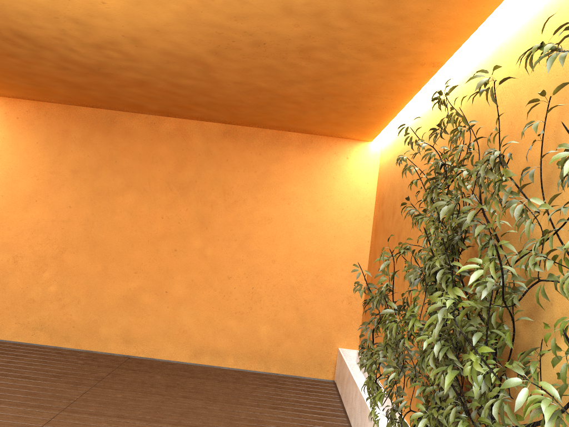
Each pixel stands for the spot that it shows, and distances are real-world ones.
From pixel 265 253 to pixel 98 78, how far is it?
2753mm

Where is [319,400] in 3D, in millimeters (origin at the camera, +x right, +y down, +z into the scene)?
(373, 1972, 5213)

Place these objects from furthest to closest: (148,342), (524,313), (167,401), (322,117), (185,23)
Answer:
(148,342), (322,117), (167,401), (185,23), (524,313)

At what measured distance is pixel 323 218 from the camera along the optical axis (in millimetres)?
6168

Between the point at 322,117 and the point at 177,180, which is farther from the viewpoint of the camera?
the point at 177,180

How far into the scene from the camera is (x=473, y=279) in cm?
173

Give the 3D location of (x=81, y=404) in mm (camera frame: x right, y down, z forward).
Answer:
(-1771, 1665, 4298)

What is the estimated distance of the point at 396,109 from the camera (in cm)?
468

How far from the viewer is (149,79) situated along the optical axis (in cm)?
467

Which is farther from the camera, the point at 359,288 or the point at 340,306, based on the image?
the point at 340,306

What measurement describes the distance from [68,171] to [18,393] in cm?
281

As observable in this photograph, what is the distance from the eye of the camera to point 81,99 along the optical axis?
230 inches

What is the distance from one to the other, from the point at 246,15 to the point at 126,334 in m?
4.43

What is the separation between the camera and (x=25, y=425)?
3.76 m

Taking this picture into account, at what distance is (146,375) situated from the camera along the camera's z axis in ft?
17.5

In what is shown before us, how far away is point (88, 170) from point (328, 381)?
396cm

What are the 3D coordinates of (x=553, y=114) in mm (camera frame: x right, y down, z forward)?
(1164, -429, 2130)

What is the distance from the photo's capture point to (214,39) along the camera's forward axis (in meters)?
3.50

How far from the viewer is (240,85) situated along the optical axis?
4505mm

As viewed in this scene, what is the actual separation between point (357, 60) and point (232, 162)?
2.92 meters

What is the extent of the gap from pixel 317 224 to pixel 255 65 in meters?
2.67

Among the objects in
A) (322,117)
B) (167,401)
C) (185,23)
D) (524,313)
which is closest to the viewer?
(524,313)
